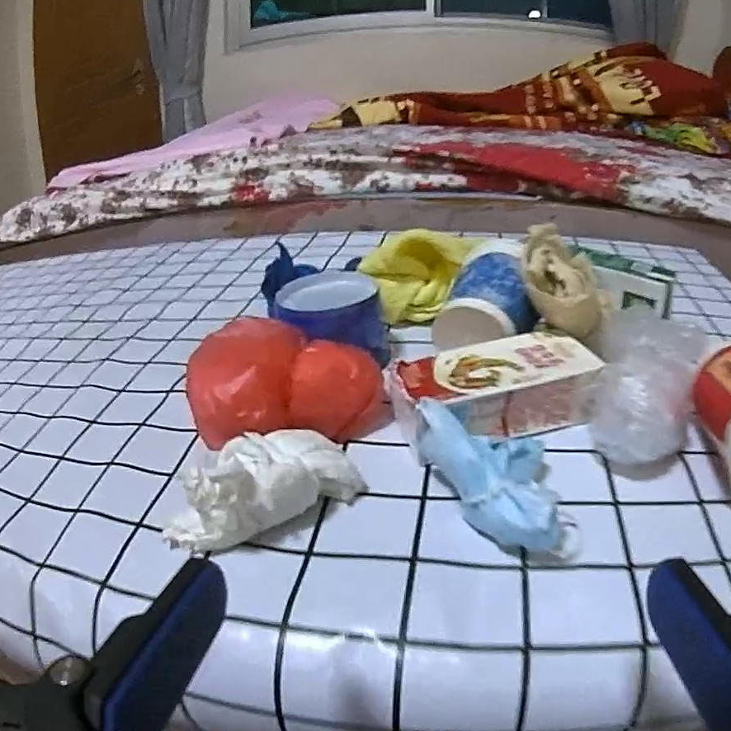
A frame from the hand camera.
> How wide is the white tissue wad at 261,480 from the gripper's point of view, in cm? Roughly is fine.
4 centimeters.
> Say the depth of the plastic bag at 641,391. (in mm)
230 millimeters.
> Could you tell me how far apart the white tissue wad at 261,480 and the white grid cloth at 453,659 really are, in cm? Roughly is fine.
11 centimeters.
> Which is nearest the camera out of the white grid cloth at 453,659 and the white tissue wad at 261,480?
The white grid cloth.
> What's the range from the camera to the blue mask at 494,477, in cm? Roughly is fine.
20 centimeters.
